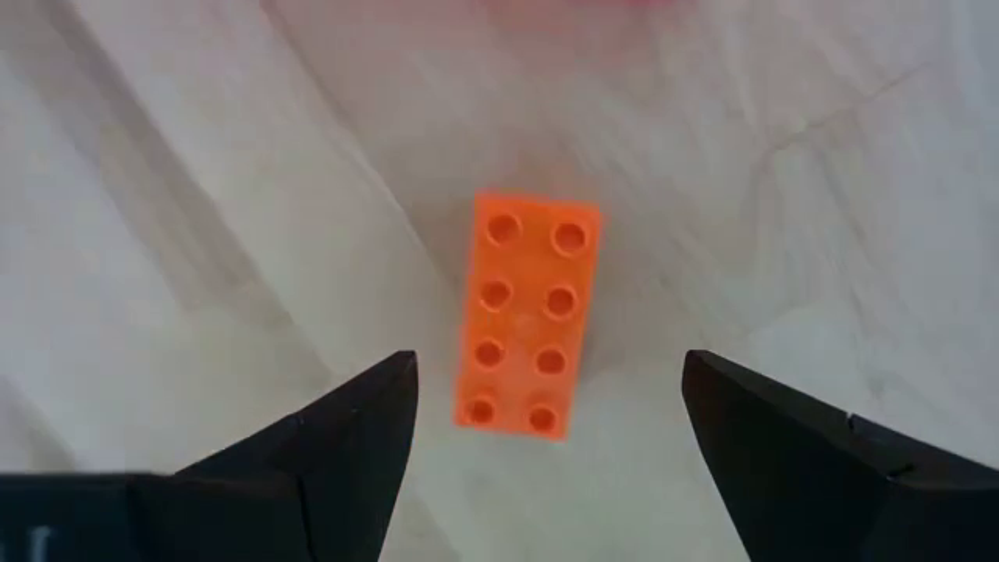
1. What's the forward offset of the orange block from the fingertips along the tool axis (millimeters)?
About 22 mm.
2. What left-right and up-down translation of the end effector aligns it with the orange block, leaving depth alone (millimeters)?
Move 3 mm to the left and 4 mm up.
